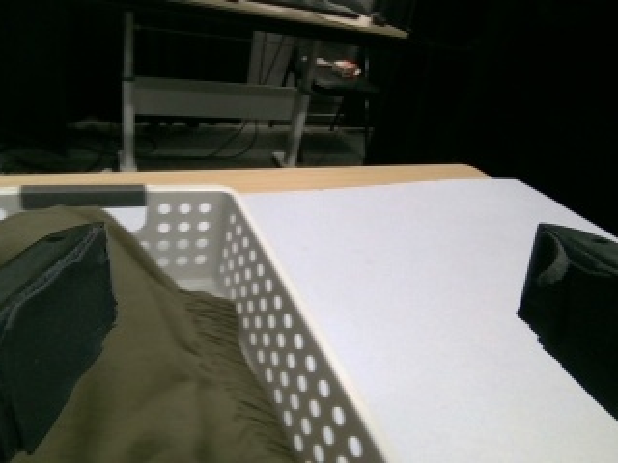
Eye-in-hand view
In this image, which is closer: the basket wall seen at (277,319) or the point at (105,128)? basket wall seen at (277,319)
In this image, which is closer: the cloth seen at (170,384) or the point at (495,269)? cloth seen at (170,384)
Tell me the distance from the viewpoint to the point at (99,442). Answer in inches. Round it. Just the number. 5
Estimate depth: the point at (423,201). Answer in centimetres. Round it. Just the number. 56
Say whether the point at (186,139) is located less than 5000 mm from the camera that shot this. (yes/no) Yes.
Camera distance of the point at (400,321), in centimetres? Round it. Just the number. 35
